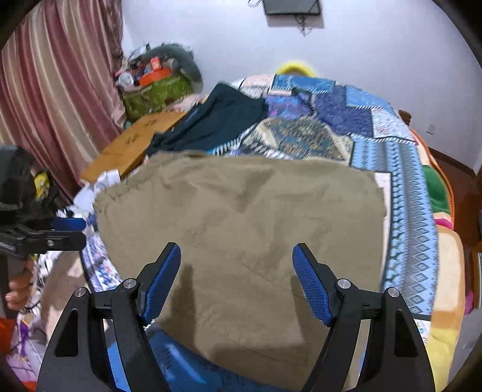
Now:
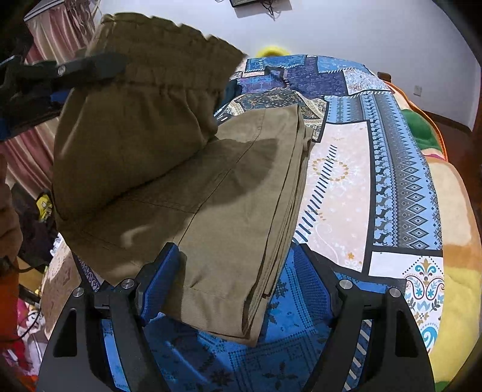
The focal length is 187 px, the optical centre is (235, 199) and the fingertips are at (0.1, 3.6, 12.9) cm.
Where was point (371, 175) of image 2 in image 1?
[388, 238]
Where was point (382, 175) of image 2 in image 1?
[398, 240]
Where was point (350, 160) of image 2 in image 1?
[370, 217]
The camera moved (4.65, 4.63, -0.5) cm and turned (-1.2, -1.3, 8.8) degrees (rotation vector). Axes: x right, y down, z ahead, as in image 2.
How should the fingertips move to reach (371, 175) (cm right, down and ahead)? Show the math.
Match in image 1: (388, 238)
Lens distortion: too large to triangulate
Depth by eye ≈ 18.8 cm
Right of the camera ≈ 17.0 cm
Down from the camera ≈ -3.0 cm
Offset = (right, down, depth) − fingertips = (17.0, -3.0, 18.8) − (0.1, 3.6, 12.9) = (16.9, -6.6, 5.9) cm
If I closed now, would that point be between the fingertips? no
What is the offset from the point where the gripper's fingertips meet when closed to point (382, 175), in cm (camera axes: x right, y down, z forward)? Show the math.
Match in image 1: (398, 240)
Lens distortion: too large to triangulate
Depth by eye ≈ 17.6 cm
Right of the camera ≈ 18.0 cm
Down from the camera ≈ -3.0 cm
Offset = (right, down, depth) − fingertips = (18.0, -3.0, 17.6) − (0.1, 3.6, 12.9) = (17.9, -6.6, 4.7) cm
If I closed now, would that point be between the fingertips? no
